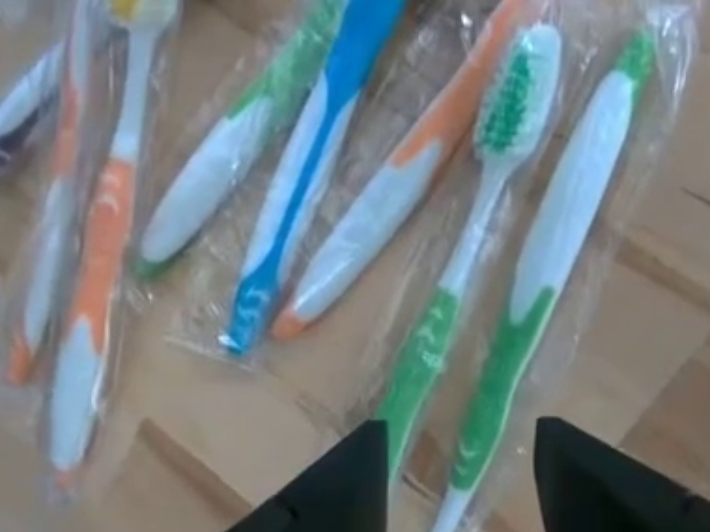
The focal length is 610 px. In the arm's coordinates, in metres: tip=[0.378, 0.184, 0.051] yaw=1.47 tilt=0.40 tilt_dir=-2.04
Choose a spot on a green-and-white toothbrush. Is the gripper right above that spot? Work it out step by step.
Green-and-white toothbrush: at (524, 320)
Going straight down, the gripper lands at: (526, 371)
Gap right in the image ≈ 0.000 m
Gap up in the image ≈ 0.013 m
Image right, in the arm's axes = (cos(yaw), sin(yaw)) = (cos(1.47), sin(1.47)) = (0.101, 0.995)
Image up, in the arm's axes = (-sin(yaw), cos(yaw)) = (-0.995, 0.101)
Move = gap right × image right + gap up × image up = 0.000 × (0.101, 0.995) + 0.013 × (-0.995, 0.101) = (-0.013, 0.001) m
New position = tip + move = (0.378, 0.184) + (-0.013, 0.001) = (0.365, 0.185) m
Distance to move = √((-0.013)² + 0.001²) = 0.013 m
Lined up (within 0.02 m)? 0.013 < 0.02, so yes
